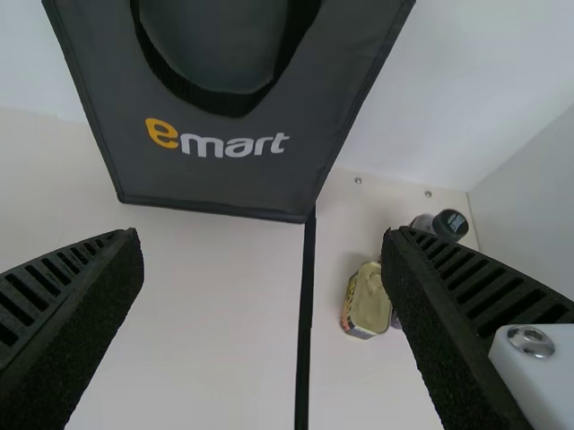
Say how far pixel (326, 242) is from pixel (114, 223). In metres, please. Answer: 0.323 metres.
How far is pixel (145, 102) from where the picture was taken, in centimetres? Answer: 32.9 centimetres.
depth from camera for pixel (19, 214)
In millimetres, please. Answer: 489 millimetres.
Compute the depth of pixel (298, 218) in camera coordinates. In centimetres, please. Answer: 56.0 centimetres.
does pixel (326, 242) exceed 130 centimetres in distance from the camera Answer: No.
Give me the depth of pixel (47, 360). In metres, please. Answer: 0.066 metres.
